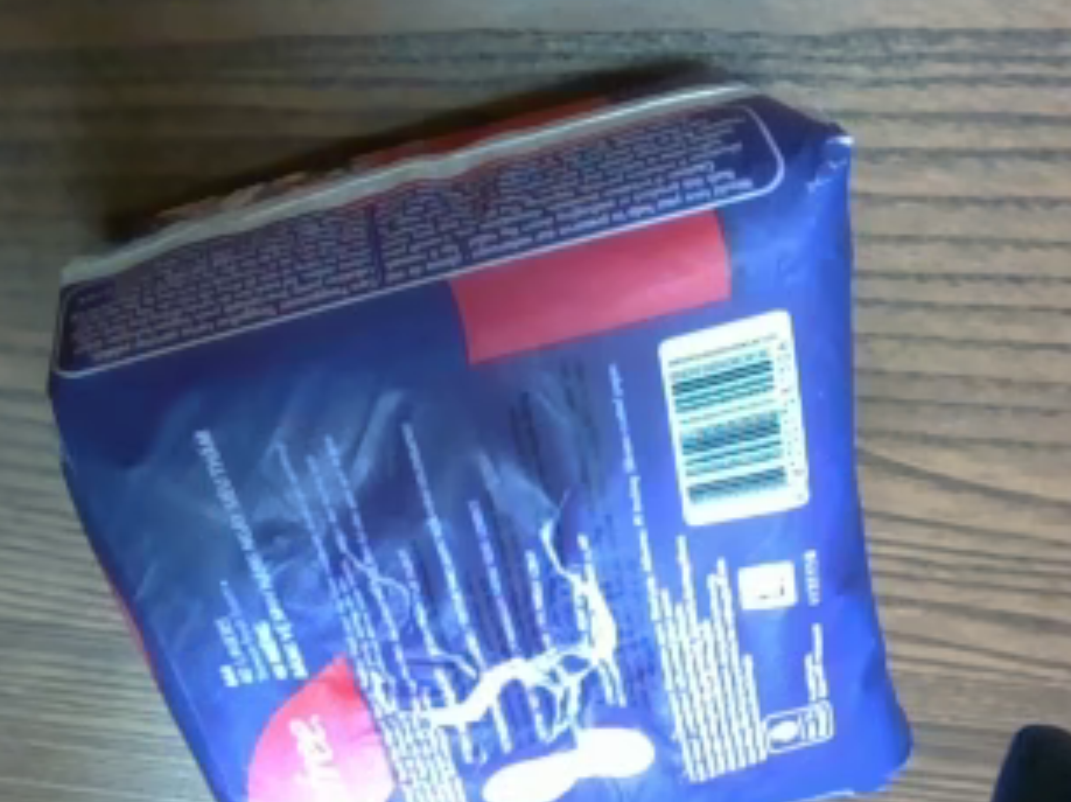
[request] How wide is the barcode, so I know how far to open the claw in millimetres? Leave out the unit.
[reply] 19
